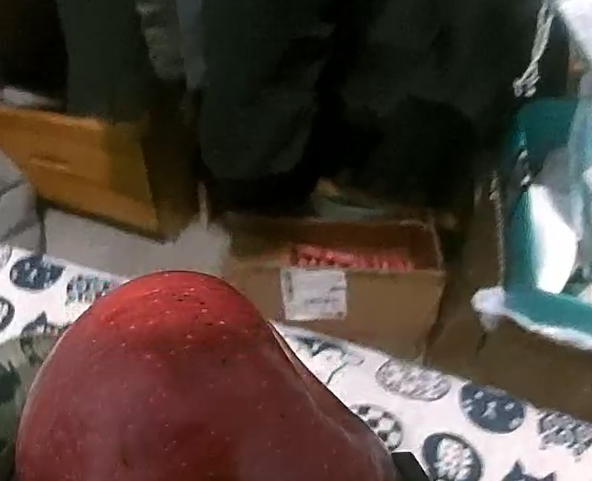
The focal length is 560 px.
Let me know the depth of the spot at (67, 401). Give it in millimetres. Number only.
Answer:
77
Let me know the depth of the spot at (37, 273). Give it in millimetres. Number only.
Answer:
359
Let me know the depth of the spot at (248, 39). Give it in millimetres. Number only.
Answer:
437
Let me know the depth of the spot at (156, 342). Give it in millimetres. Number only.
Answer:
80
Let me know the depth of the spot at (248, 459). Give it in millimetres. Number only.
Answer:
71
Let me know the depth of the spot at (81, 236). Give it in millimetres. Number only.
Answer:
901
